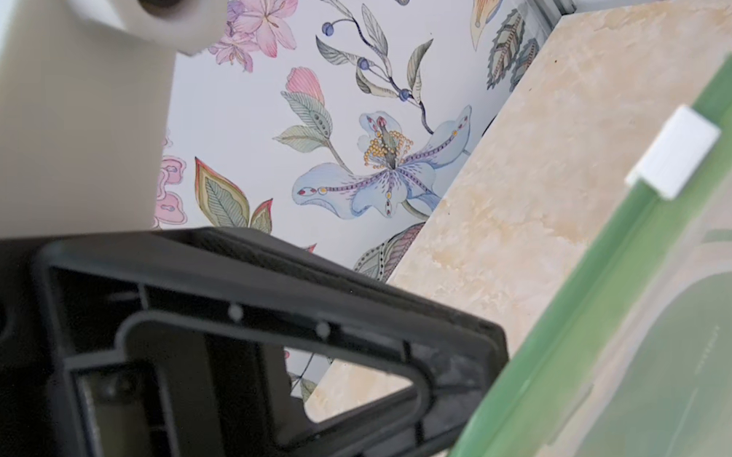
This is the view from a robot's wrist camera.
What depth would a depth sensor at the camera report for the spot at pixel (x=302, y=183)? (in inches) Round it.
~22 inches
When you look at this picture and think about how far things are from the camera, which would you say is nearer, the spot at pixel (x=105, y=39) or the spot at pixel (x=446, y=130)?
the spot at pixel (x=105, y=39)
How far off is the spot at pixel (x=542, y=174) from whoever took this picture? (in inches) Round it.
~18 inches
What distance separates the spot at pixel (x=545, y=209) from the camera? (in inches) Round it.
~17 inches
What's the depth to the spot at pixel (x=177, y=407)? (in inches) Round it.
~4 inches
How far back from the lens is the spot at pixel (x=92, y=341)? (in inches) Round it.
~4 inches
